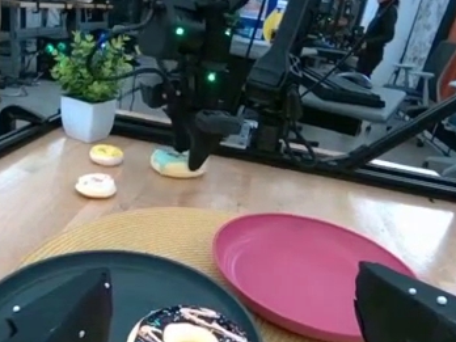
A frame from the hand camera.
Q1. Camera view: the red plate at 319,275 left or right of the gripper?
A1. For the red plate at 319,275, it's right.

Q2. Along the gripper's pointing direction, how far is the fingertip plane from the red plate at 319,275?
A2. About 27.2cm, forward only.

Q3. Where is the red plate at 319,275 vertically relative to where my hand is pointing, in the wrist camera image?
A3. 15.7cm down relative to the gripper axis.

